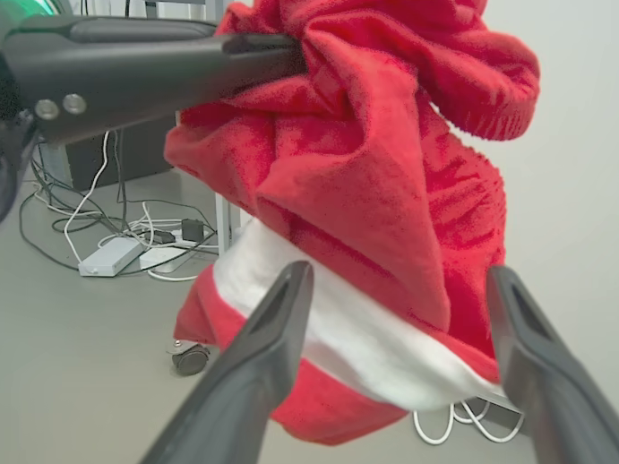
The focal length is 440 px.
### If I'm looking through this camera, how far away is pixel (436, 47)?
4.6 inches

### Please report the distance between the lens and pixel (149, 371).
35.8 inches

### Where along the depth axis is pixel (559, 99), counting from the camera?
20.6 inches

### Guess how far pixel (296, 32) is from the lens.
4.9 inches

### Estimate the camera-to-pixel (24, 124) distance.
4.8 inches

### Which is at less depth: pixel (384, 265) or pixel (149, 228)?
pixel (384, 265)

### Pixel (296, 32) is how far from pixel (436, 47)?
1.5 inches

